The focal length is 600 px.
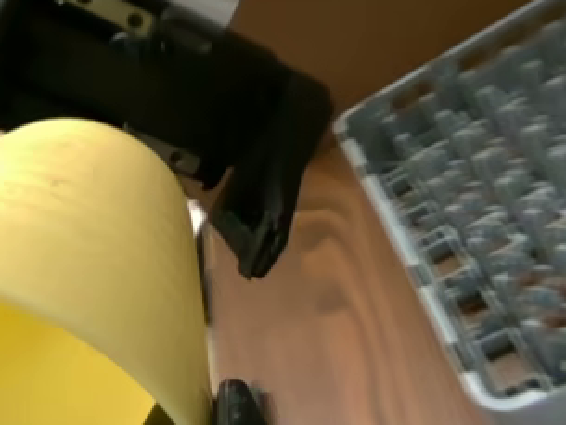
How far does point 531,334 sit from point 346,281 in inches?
9.14

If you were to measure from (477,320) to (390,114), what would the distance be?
318mm

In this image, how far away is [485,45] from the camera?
0.786 metres

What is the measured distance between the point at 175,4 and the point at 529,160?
0.576 metres

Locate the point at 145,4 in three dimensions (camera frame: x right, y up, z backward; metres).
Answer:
(-0.050, 0.075, -0.210)

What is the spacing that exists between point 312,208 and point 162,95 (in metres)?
0.667

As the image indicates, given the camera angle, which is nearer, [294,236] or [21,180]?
[21,180]

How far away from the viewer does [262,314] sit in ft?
2.535

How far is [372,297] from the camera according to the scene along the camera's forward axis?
696mm

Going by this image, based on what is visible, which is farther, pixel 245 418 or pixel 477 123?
pixel 477 123

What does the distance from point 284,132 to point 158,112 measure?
0.172 ft

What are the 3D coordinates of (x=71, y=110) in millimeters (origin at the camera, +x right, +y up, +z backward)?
(-79, 38, -216)

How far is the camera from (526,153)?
70.9cm

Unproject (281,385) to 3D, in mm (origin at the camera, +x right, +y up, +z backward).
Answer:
(-5, -188, -672)

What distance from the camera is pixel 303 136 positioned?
0.205 metres

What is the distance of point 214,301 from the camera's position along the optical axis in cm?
84.6

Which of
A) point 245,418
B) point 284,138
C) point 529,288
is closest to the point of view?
point 245,418

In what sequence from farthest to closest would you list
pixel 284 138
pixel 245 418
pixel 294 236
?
pixel 294 236, pixel 284 138, pixel 245 418

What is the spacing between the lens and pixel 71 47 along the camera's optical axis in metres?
0.213

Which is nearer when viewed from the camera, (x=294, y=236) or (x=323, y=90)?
(x=323, y=90)

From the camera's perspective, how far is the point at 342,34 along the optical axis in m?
0.920

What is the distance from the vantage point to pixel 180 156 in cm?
24.1

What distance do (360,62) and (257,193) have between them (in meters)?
0.779
